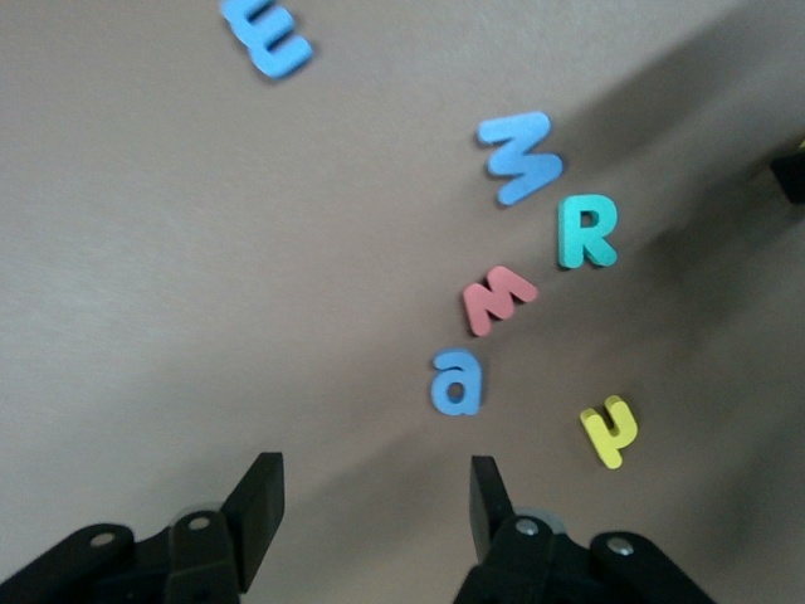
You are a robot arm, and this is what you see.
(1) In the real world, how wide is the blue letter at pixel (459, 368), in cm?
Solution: 2.4 centimetres
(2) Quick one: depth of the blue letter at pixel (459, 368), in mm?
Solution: 244 millimetres
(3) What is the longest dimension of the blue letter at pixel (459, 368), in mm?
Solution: 34 millimetres
